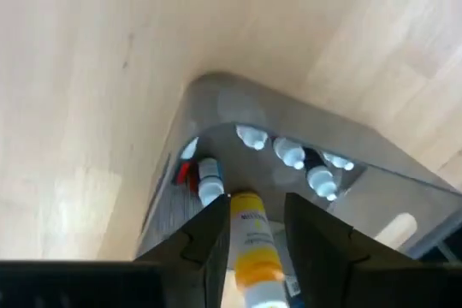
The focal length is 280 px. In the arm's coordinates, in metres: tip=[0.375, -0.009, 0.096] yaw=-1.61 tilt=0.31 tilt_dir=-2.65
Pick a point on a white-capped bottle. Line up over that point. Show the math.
White-capped bottle: at (210, 179)
Where the gripper would land: (224, 99)
Gap right in the image ≈ -0.015 m
Gap up in the image ≈ -0.045 m
Image right, in the arm's axes = (cos(yaw), sin(yaw)) = (cos(-1.61), sin(-1.61)) = (-0.039, -0.999)
Image up, in the arm's axes = (-sin(yaw), cos(yaw)) = (0.999, -0.039)
Move = gap right * image right + gap up * image up = -0.015 * (-0.039, -0.999) + (-0.045) * (0.999, -0.039) = (-0.044, 0.017) m
Target = tip + move = (0.375, -0.009) + (-0.044, 0.017) = (0.331, 0.008) m
Length of the move = sqrt((-0.044)^2 + 0.017^2) = 0.047 m
Lined up already (within 0.02 m)? 0.047 >= 0.02, so no
